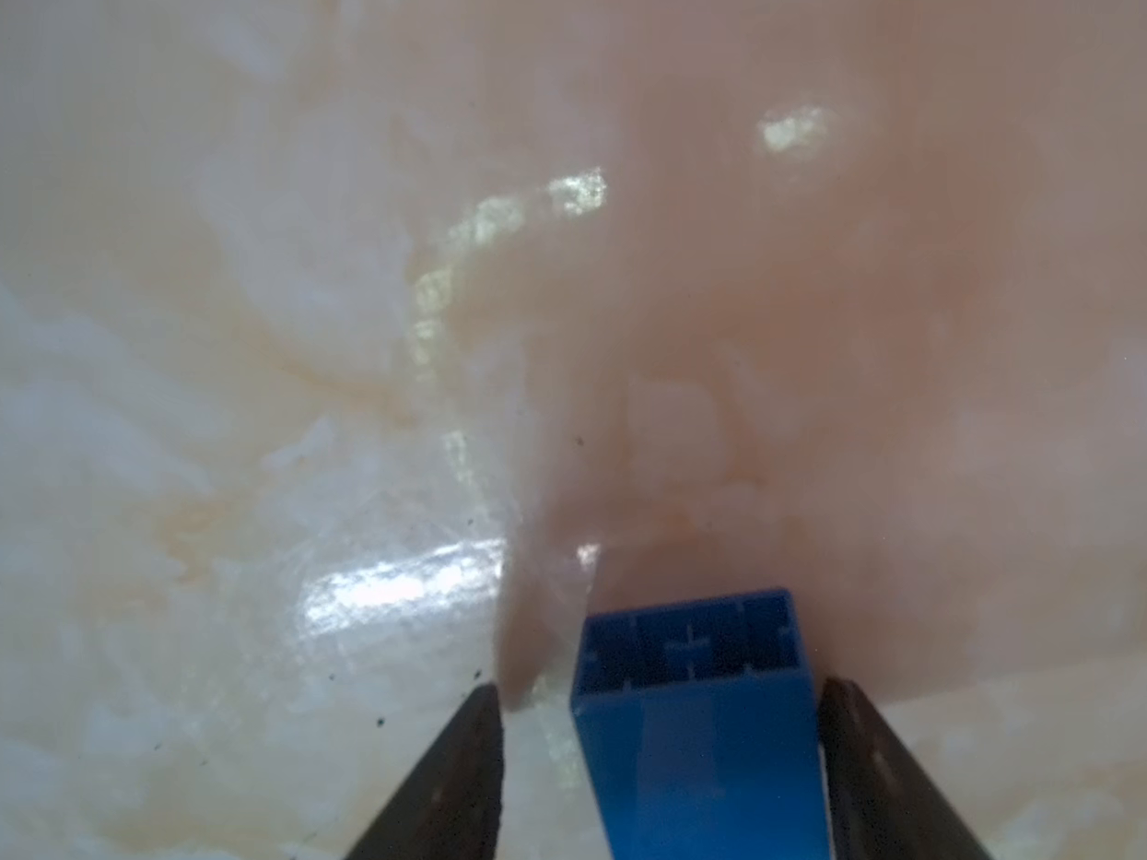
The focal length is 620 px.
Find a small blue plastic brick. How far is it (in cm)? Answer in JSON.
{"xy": [692, 687], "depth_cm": 8.2}
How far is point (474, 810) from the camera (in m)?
0.08
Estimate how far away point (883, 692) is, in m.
0.10
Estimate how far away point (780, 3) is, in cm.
6.8
